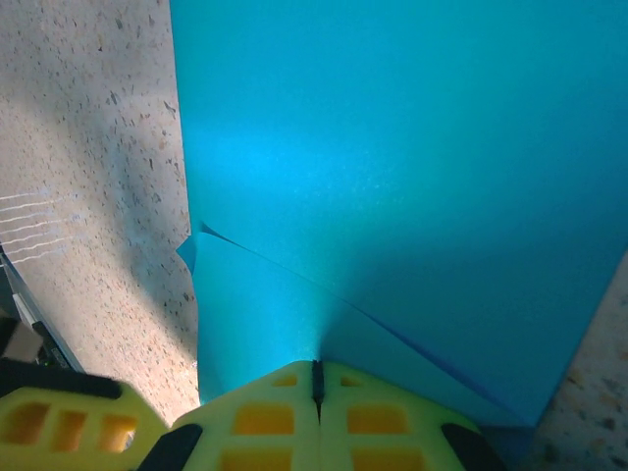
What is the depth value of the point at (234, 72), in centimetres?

8.5 centimetres

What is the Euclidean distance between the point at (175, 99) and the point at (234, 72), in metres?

0.029 metres

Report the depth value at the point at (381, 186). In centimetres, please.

6.8 centimetres

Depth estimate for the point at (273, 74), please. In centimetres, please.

7.7 centimetres

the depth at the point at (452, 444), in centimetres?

5.7 centimetres

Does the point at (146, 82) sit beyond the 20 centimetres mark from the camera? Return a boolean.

false

